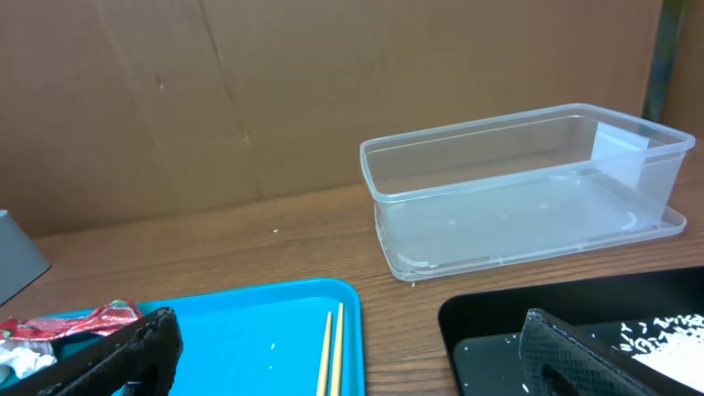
How far is the wooden stick located at (326, 356) in front of your fingers, counting only the gripper's forward direction in meters?
0.146 m
how far till the fingertips are even with the teal tray located at (253, 328)
In meters, please.
0.195 m
Right or left: which way to slide the gripper toward the teal tray located at (253, 328)?
left
Looking at the wrist feed, should the fingers be moved up or down to point at the wooden stick located at (326, 356)?
down
